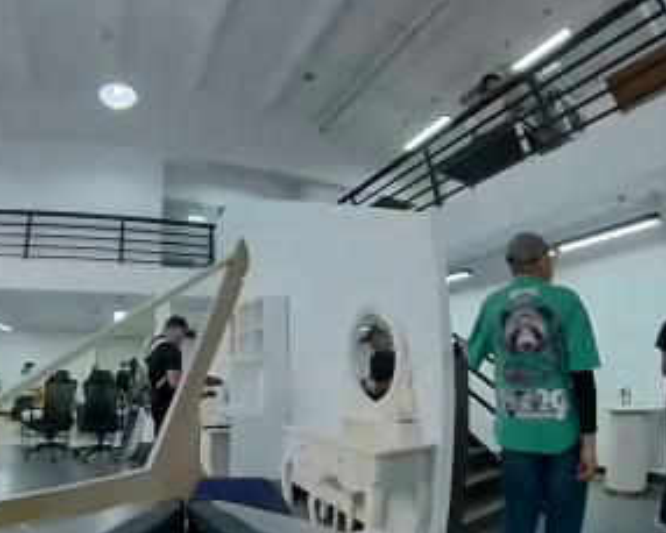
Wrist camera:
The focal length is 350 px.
### Give an estimate of the distance between the spot at pixel column 119, row 73 and the spot at pixel column 231, row 380. Answer in m. A rough figure will do.
That's roughly 5.1 meters.

### Give an estimate of the distance between the spot at pixel column 45, row 212 and the spot at pixel column 357, row 122. Answer in m. A rough figure will do.
That's roughly 5.9 meters.

### Give an estimate of the distance between the spot at pixel column 33, row 75 and the spot at pixel column 10, row 338. Answer in m. A rough figure will do.
That's roughly 5.7 meters.

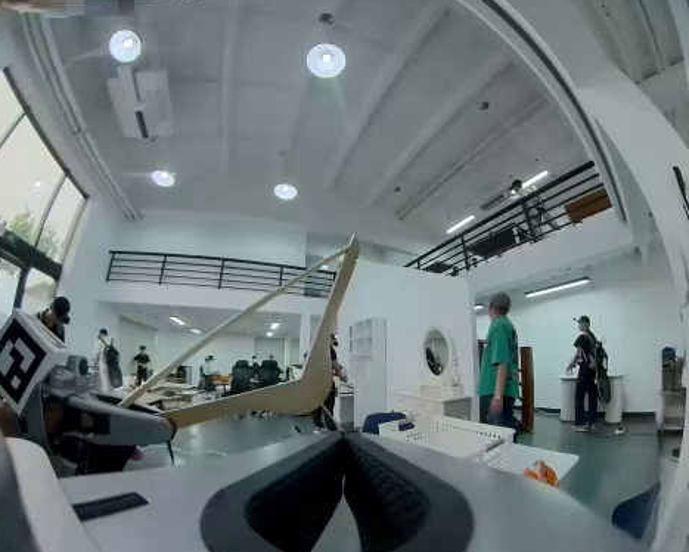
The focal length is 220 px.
### Give an estimate of the distance between the spot at pixel column 163, row 217 and the spot at pixel column 260, row 439. Answer in m. A rough figure will do.
That's roughly 5.7 meters.

### Give an estimate of the distance between the spot at pixel column 437, row 394 and the spot at pixel column 434, row 214. Answer in m. A rough figure will do.
That's roughly 6.4 meters.

### Give an estimate of the distance between the spot at pixel column 404, row 406 and the spot at pixel column 310, row 219. Answer in m. A rough figure will do.
That's roughly 5.4 meters.

